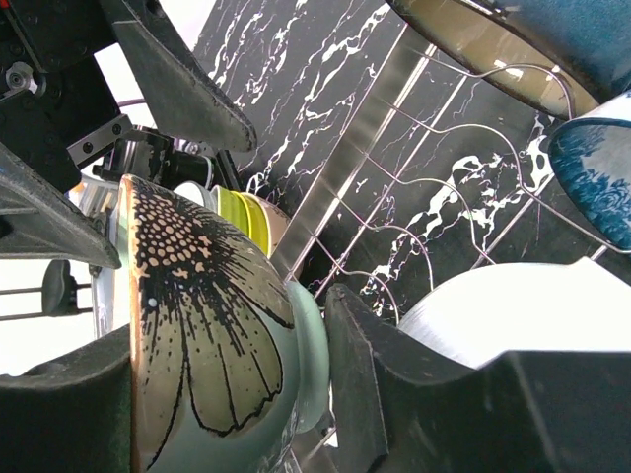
Operator: Current distance from fingertips to the green bowl at (203,297)? [cm] No need to be exact.
Robot: ~5cm
Operator: What's nearer the fingertips, the blue bowl at (626,168) or the white bowl at (537,306)?
Robot: the white bowl
